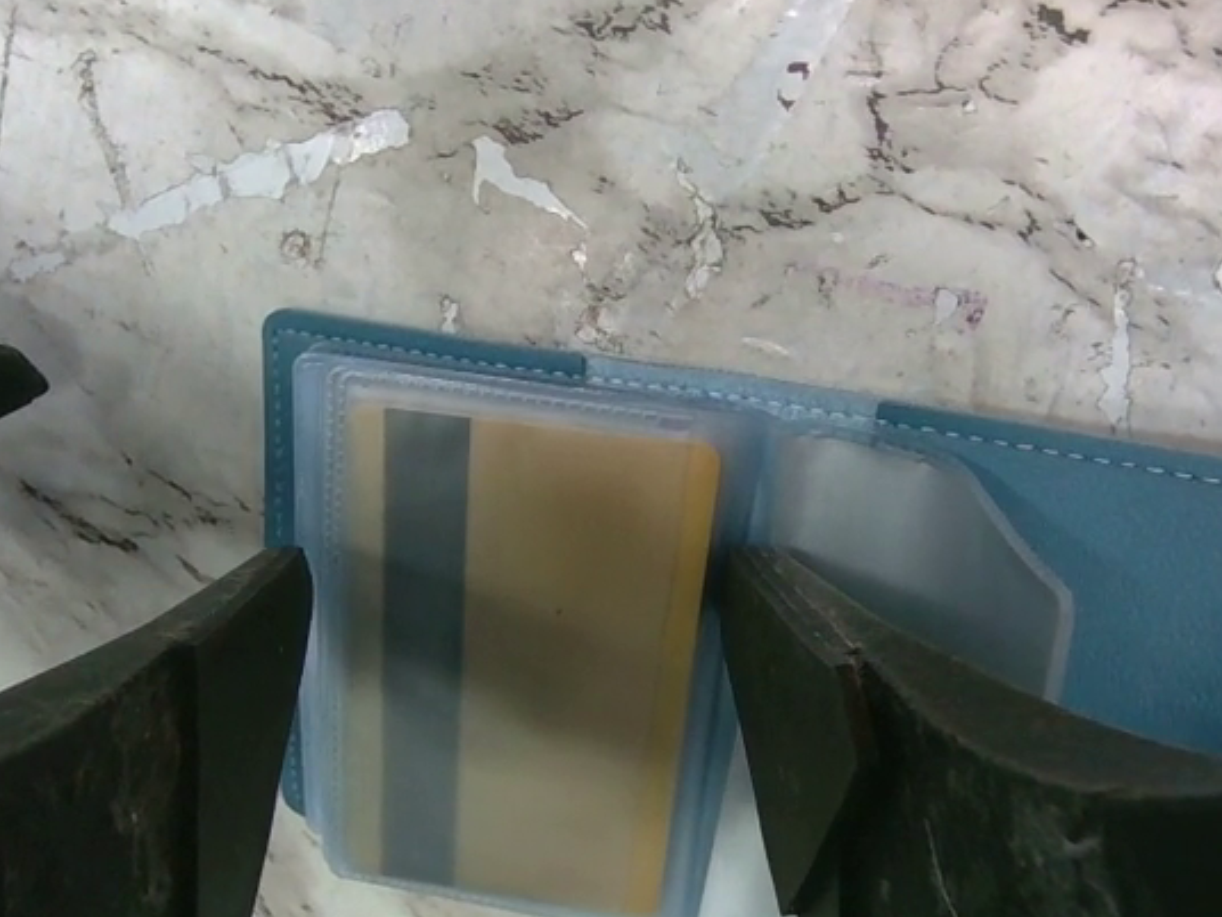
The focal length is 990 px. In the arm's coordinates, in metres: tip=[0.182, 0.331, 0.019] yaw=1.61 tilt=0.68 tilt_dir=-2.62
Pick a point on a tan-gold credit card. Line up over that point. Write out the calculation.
Tan-gold credit card: pixel (525, 528)
Where the gripper would land: (518, 566)
Error right in the picture ≈ 0.002 m
Error up in the picture ≈ 0.008 m
Picture right, in the arm's axes = (cos(yaw), sin(yaw)) = (cos(1.61), sin(1.61)) = (-0.039, 0.999)
Picture up, in the arm's axes = (-sin(yaw), cos(yaw)) = (-0.999, -0.039)
Move = error right × picture right + error up × picture up = 0.002 × (-0.039, 0.999) + 0.008 × (-0.999, -0.039) = (-0.008, 0.002) m
Goal = tip + move = (0.182, 0.331) + (-0.008, 0.002) = (0.174, 0.333) m
Distance to move = √((-0.008)² + 0.002²) = 0.008 m
Lined up before moving (within 0.02 m)? 0.008 < 0.02, so yes
